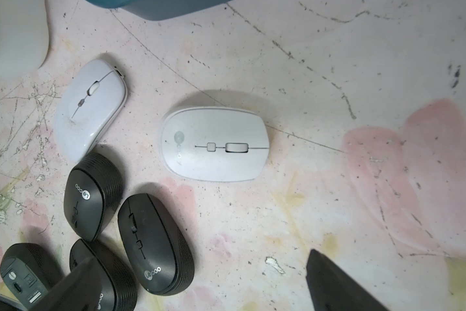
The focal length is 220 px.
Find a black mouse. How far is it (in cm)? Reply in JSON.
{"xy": [156, 244], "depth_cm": 20.0}
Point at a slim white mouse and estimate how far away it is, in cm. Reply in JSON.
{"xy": [214, 144], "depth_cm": 16.7}
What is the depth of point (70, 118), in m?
0.221
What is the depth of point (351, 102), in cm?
15.7
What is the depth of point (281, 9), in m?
0.167
